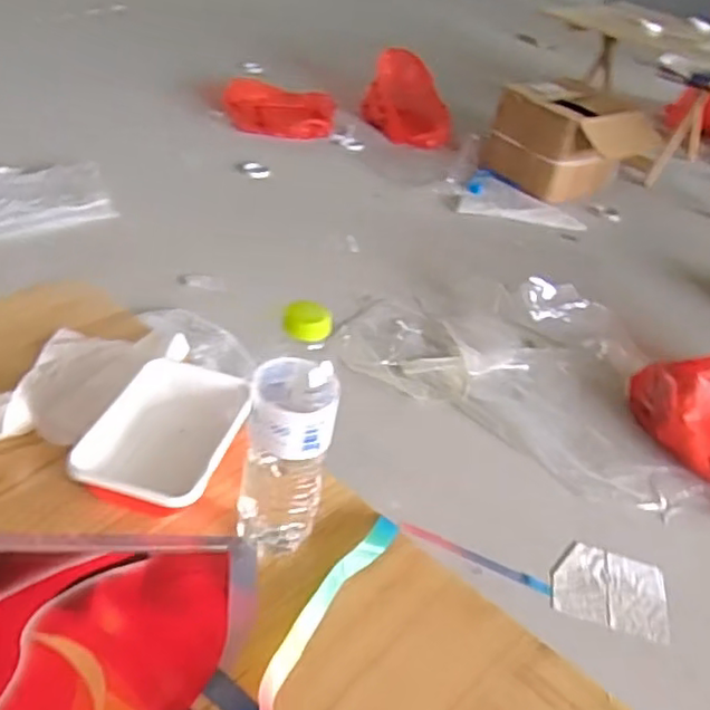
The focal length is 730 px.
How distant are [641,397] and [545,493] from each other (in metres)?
0.389

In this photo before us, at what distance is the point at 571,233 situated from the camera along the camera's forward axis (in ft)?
7.517

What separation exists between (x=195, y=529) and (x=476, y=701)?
266mm

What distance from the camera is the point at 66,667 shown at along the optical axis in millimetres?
502

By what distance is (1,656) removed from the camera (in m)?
0.501

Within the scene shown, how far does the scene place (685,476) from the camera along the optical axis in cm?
148.1

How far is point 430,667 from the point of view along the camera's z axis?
55.4cm

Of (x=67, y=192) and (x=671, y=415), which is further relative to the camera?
(x=67, y=192)

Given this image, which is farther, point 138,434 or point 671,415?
point 671,415

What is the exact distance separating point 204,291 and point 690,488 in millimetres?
1201

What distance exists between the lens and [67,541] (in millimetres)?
584

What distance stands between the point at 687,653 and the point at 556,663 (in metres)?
0.822

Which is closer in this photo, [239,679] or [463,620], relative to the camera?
[239,679]

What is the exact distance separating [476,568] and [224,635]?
2.723ft

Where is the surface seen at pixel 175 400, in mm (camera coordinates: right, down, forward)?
(-174, 44, 705)

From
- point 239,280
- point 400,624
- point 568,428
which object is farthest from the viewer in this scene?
point 239,280

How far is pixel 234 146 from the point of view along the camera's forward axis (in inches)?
102.63

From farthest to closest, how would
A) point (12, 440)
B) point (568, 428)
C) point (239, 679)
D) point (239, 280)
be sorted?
point (239, 280) > point (568, 428) > point (12, 440) > point (239, 679)

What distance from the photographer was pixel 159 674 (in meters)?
0.512

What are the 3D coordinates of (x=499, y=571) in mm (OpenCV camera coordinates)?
(258, 385, 1293)

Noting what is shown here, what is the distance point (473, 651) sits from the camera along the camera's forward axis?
1.876 feet

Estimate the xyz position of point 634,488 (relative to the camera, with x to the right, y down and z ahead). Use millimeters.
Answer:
(570, 272, 1480)

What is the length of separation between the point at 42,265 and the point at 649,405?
4.986ft
